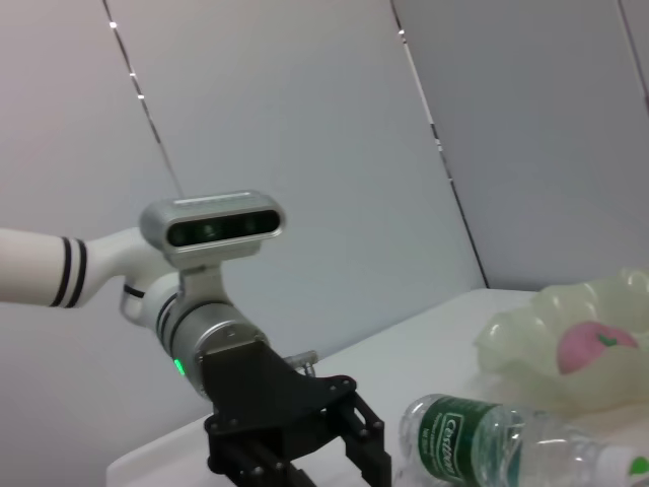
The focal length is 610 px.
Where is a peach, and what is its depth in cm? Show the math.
Position in the image: (593, 344)
Endpoints: (557, 356), (620, 329)
Span in pixels = √((620 − 557)² + (356 − 329)²) = 69 px
Actual span ≈ 5.6 cm
Distance from the camera = focal length × actual span / span in pixels = 610 × 5.6 / 69 = 49.5 cm
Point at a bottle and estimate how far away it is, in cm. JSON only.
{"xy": [487, 441], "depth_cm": 39.6}
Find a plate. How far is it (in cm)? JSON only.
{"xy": [527, 335], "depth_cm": 59.3}
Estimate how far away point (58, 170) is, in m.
0.803
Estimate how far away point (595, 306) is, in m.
0.610
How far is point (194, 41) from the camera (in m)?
0.850
